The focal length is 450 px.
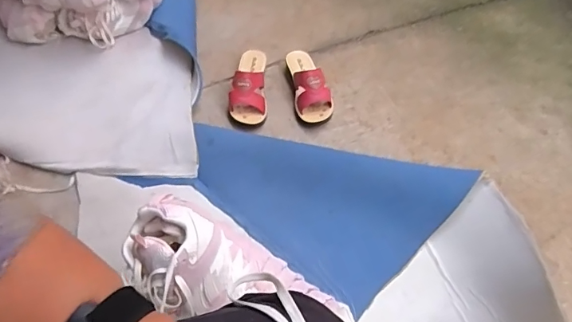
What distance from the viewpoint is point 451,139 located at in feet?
3.38

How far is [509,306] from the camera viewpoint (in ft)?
2.46

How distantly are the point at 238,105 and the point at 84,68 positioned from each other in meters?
0.41

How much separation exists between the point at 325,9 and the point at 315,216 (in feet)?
2.17

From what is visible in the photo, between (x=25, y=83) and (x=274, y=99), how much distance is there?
1.973 feet

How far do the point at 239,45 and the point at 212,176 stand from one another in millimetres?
426

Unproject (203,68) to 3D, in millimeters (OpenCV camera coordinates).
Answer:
(-206, -231, 1123)

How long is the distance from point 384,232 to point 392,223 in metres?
0.02

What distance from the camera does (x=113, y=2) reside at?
1.06m

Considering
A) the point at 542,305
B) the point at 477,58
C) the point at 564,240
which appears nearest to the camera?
the point at 542,305

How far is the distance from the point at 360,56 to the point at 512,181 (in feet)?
1.56

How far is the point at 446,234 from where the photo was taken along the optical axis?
0.85m

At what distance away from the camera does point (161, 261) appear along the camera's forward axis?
560 mm

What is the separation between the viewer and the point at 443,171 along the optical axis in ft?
2.82

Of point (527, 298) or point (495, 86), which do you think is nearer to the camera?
point (527, 298)

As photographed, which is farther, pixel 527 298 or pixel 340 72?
pixel 340 72

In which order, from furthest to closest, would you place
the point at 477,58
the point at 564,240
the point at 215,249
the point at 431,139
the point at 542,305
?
the point at 477,58, the point at 431,139, the point at 564,240, the point at 542,305, the point at 215,249

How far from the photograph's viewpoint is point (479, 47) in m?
1.22

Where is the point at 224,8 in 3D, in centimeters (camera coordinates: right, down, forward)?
(-17.0, -42.1, 124.9)

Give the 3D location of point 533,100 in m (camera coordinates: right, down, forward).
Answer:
(0.592, -0.146, 1.094)

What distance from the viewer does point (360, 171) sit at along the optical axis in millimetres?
869

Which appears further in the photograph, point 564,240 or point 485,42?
point 485,42

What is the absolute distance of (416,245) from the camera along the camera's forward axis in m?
0.84
